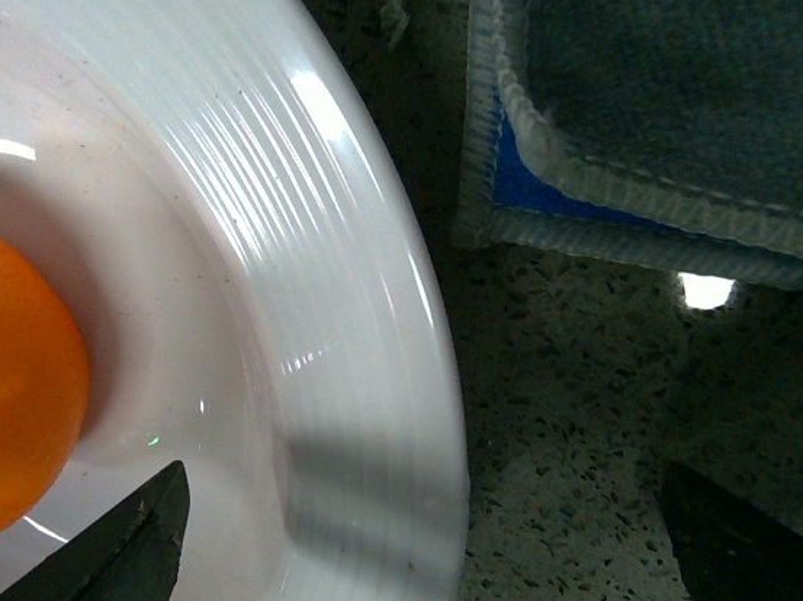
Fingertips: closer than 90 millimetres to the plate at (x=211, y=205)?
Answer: Yes.
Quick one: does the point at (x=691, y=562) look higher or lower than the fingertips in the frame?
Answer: Lower.
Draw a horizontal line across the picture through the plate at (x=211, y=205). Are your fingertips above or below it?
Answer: Below.
